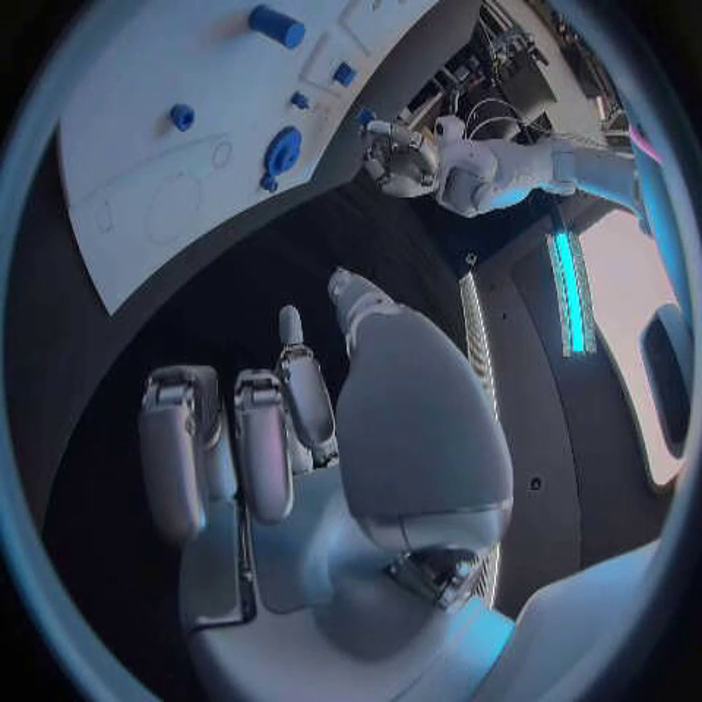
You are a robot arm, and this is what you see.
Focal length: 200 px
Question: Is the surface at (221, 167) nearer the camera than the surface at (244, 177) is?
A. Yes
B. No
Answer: A. Yes

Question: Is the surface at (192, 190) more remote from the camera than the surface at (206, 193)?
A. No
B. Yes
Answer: A. No

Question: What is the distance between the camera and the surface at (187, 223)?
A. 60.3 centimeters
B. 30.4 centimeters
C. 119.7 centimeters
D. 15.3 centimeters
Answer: D. 15.3 centimeters

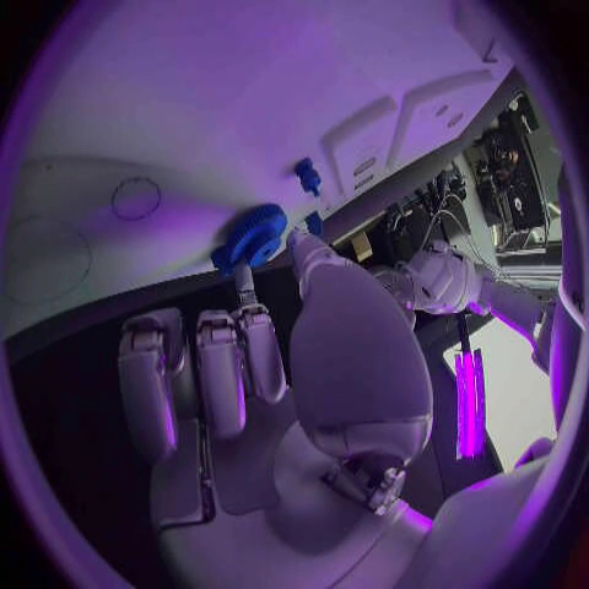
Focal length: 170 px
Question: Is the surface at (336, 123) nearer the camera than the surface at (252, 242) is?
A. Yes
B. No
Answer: A. Yes

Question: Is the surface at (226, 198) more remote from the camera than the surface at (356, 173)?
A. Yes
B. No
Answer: B. No

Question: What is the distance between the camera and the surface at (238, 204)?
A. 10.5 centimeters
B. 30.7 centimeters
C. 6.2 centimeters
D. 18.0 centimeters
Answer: A. 10.5 centimeters

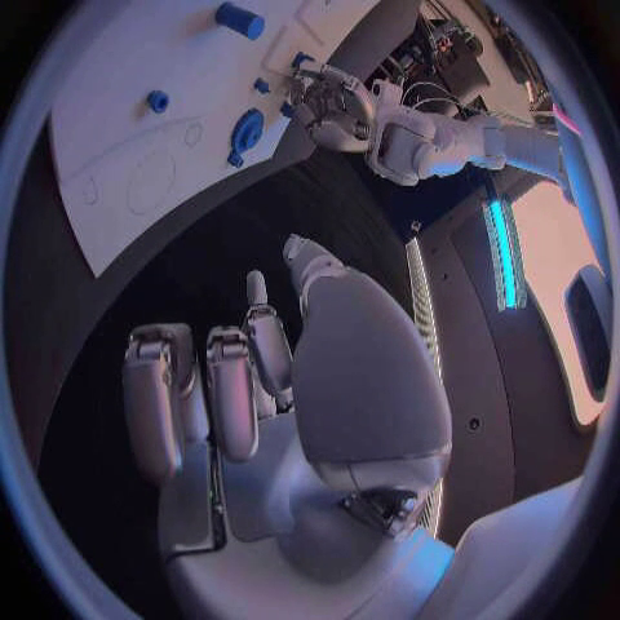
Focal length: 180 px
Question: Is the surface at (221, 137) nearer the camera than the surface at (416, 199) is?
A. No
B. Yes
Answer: B. Yes

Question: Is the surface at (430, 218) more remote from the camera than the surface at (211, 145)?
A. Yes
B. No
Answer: A. Yes

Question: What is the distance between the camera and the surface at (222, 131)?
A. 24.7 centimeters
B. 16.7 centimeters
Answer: B. 16.7 centimeters

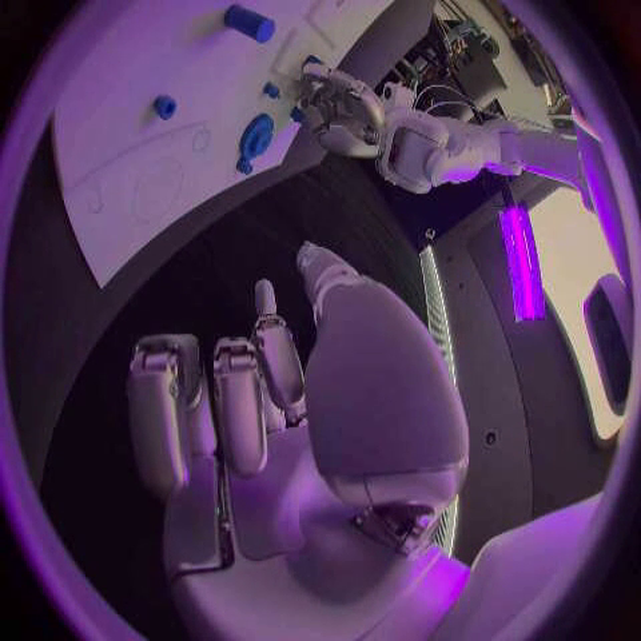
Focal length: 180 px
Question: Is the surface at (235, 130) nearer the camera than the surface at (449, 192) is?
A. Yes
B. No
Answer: A. Yes

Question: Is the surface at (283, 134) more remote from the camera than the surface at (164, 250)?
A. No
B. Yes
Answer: B. Yes

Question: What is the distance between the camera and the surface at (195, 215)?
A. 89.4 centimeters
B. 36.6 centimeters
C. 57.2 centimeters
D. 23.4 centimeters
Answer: D. 23.4 centimeters

